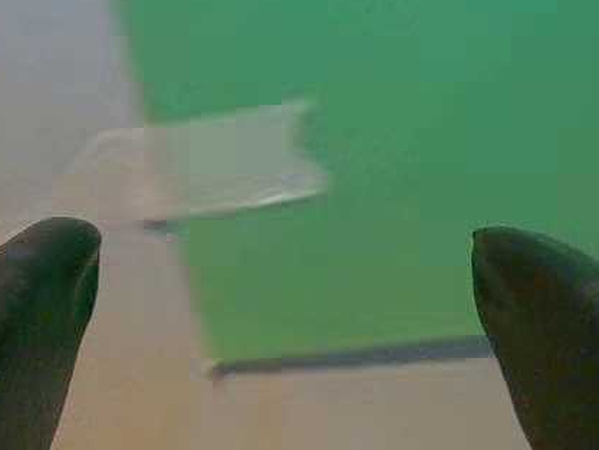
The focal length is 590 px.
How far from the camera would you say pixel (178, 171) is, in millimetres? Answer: 263
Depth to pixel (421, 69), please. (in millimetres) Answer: 244
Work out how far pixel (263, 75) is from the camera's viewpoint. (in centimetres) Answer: 24.0
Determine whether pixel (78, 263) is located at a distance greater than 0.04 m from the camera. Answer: yes
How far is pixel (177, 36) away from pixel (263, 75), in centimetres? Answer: 3.8
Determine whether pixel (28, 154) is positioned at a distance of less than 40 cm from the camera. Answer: yes
